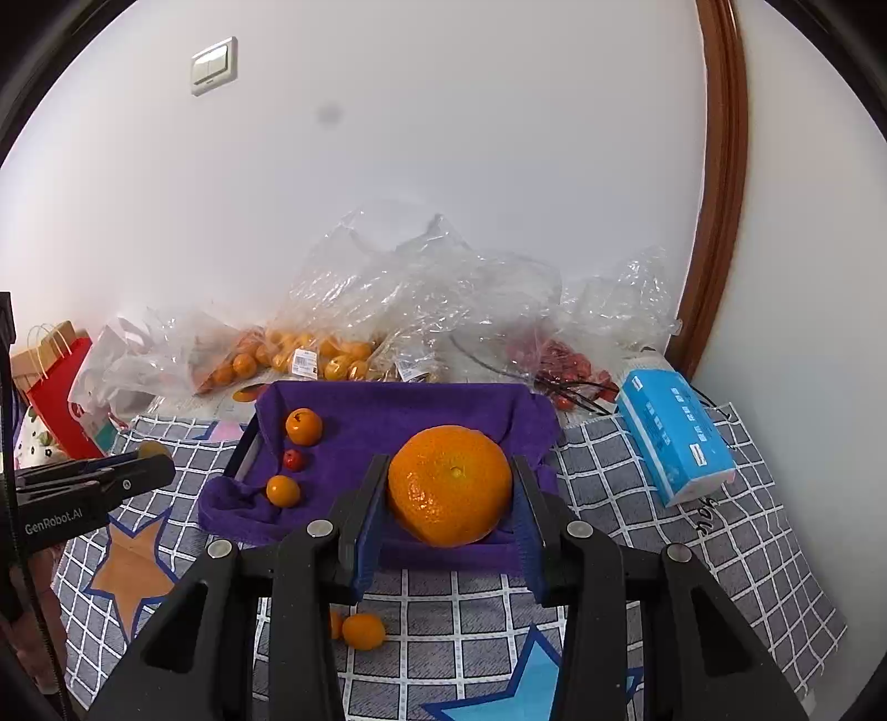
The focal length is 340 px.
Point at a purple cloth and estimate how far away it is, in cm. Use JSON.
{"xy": [367, 419], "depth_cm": 40.2}
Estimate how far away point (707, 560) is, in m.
0.226
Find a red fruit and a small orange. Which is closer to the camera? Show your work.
Red fruit: at (294, 459), depth: about 33.1 cm
Small orange: at (448, 476), depth: about 9.9 cm
Comparison: 9.9 < 33.1
Answer: small orange
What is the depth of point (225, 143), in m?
0.342
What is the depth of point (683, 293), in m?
0.506
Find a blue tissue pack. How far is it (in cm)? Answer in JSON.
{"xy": [688, 459], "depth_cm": 26.5}
